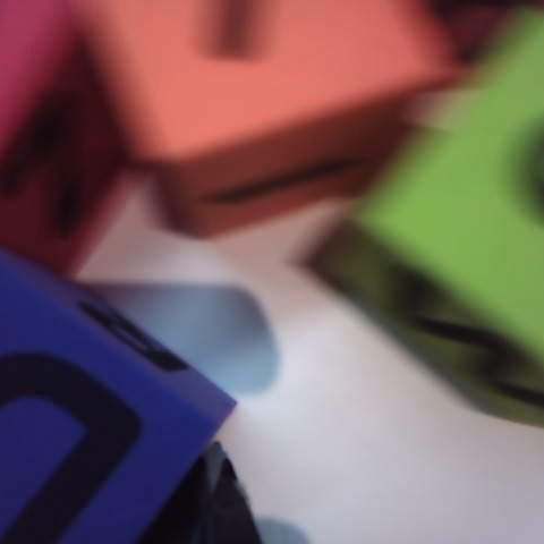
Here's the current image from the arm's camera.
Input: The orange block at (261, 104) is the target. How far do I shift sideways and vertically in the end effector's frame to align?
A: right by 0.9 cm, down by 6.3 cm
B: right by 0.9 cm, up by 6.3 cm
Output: B
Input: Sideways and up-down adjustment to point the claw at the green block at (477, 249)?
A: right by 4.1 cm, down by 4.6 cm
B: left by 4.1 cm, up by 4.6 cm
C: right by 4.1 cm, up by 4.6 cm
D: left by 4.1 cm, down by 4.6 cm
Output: C
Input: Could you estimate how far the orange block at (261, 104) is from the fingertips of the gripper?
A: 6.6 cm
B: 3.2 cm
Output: A
